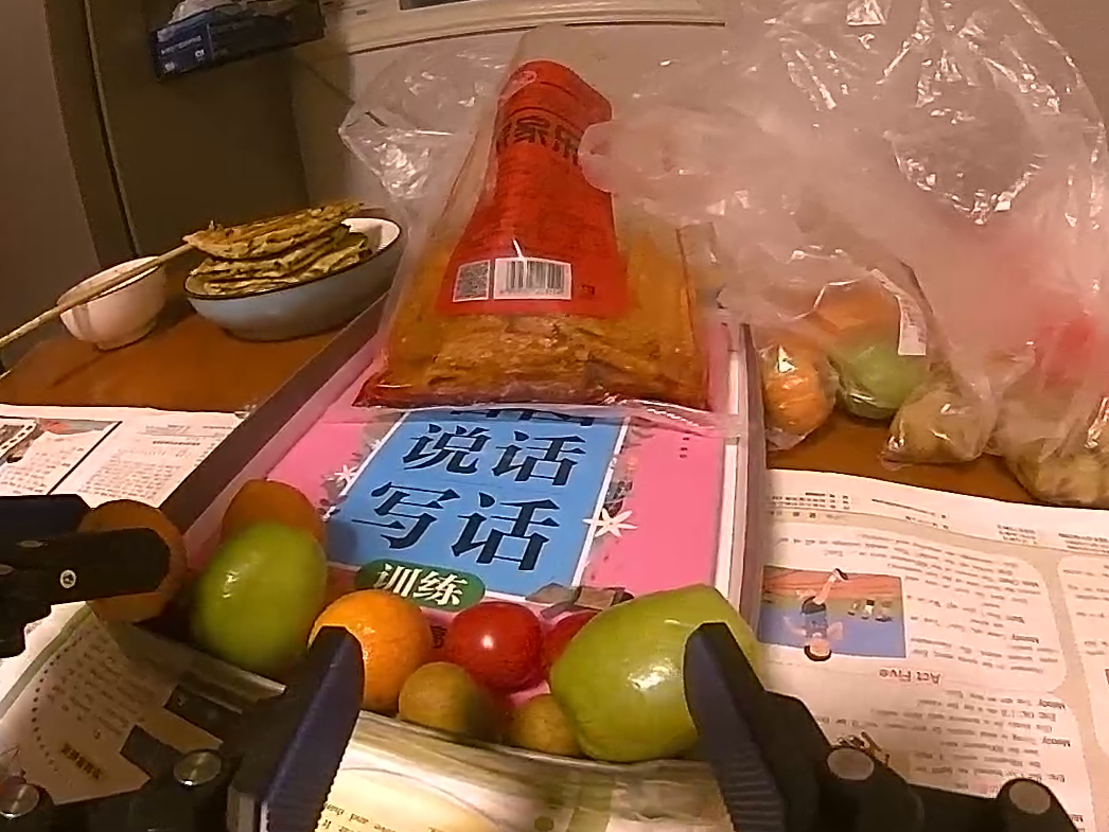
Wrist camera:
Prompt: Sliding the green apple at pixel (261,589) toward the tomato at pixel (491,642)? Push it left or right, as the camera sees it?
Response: Right

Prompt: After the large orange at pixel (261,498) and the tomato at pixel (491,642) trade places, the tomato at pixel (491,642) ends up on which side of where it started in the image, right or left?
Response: Left

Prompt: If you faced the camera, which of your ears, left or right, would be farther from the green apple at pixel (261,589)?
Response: Left

